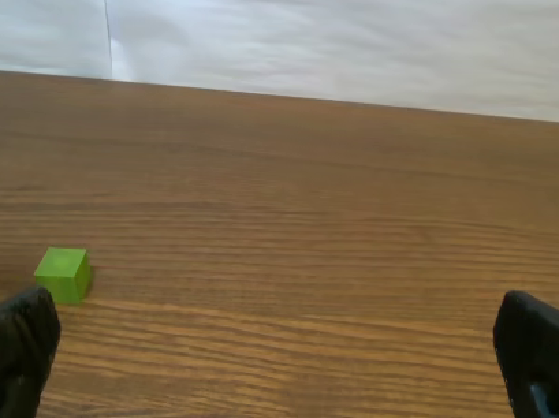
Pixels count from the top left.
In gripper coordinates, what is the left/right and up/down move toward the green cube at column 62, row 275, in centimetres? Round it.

Move the gripper 14 centimetres to the left and 12 centimetres down.

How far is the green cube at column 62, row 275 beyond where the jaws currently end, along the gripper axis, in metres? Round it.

0.15 metres more.

